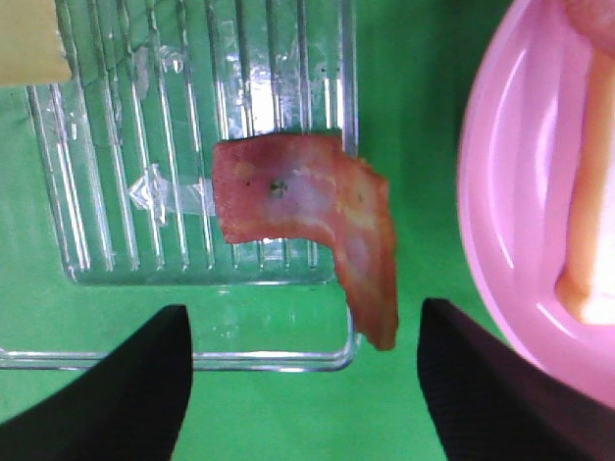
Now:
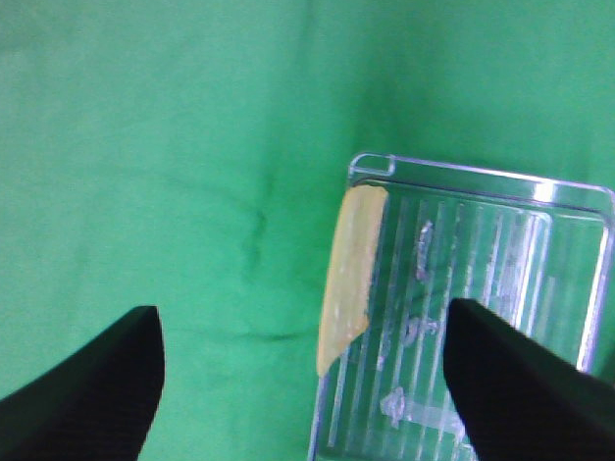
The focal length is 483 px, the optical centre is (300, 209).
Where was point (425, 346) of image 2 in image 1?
[170, 94]
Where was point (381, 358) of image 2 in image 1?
[112, 126]
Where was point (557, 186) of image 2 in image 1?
out of view
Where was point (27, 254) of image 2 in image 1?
out of view
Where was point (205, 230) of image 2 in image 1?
out of view
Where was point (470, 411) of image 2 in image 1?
on the gripper
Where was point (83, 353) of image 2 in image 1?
on the gripper
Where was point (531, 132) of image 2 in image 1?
out of view
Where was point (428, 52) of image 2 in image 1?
out of view
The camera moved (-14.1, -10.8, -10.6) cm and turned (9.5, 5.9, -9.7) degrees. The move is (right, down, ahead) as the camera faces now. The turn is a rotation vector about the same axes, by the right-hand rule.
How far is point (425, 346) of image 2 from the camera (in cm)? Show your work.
In image 1: (170, 94)
Lens distortion: small
With the camera's turn undone = (170, 94) rotated by (-9.5, -5.9, 9.7) degrees = (135, 149)
Disparity in x = 135 - 425 = -290 px
Pixels from centre = 135 - 300 = -165 px
Depth = (focal length × move right - pixels from centre × move ahead) / disparity = (483 × (-14.1) - (-165) × (-10.6)) / (-290) = (-6810.3 - 1749) / (-290) = -8559.3 / (-290) = 29.5 cm
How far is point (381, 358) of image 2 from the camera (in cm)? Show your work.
In image 1: (112, 126)
Lens distortion: small
With the camera's turn undone = (112, 126) rotated by (-9.5, -5.9, 9.7) degrees = (67, 169)
Disparity in x = 67 - 381 = -314 px
Pixels from centre = 67 - 300 = -233 px
Depth = (focal length × move right - pixels from centre × move ahead) / disparity = (483 × (-14.1) - (-233) × (-10.6)) / (-314) = (-6810.3 - 2469.8) / (-314) = -9280.1 / (-314) = 29.6 cm
